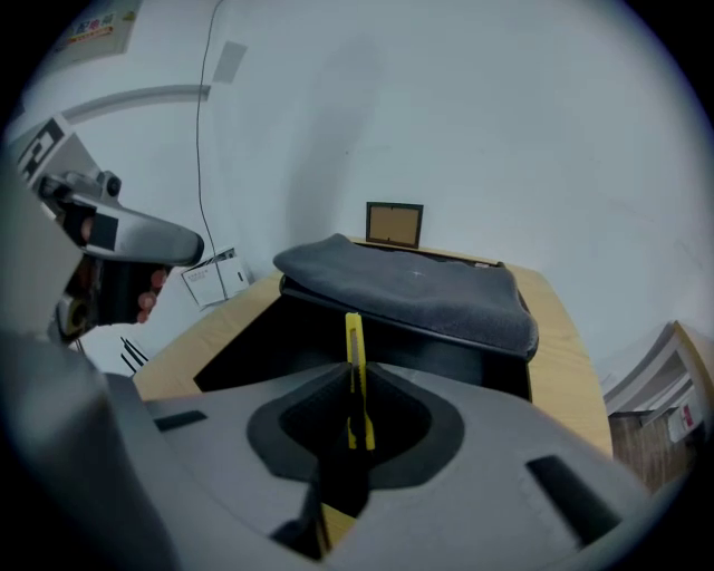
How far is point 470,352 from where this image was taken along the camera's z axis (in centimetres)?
11.3

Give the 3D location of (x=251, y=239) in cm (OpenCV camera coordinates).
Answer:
(-56.2, -22.6, 79.0)

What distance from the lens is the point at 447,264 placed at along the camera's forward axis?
0.585 ft

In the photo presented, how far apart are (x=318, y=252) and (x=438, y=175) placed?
32.7 centimetres

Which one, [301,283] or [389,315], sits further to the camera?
[301,283]

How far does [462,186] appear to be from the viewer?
1.004ft

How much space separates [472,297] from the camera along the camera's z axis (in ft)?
0.39

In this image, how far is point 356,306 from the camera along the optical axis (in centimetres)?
14.1

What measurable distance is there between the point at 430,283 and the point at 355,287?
0.07m

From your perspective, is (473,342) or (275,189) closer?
(473,342)

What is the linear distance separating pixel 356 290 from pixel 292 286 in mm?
73

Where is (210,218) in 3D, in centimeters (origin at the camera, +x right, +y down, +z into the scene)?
(-79.0, -34.2, 69.8)

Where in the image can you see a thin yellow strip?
(354, 338)

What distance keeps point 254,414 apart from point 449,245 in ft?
1.48

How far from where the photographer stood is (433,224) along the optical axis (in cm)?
37.9

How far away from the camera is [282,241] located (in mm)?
666

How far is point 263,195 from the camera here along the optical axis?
0.60 m

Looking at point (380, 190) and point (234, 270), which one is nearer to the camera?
point (380, 190)
